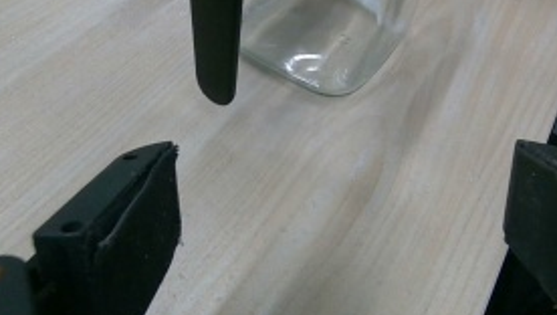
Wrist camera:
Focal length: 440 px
Does the camera see the jar located at (325, 21) from a shorter distance than pixel (412, 138)? Write 1 for yes and 0 for no. 0
Which of these two is further from the camera: pixel (204, 303), pixel (243, 59)? pixel (243, 59)
I want the one farther from the camera, pixel (537, 126) or pixel (301, 19). pixel (301, 19)
Quick check: how far is pixel (412, 138) from the jar located at (325, 21) (centimeters)? 7.3 cm
What's the depth of pixel (463, 154) in this frame (centimeters)? 16.9 cm
Give me the depth of pixel (465, 217). (Unit: centimeters) 15.4 cm
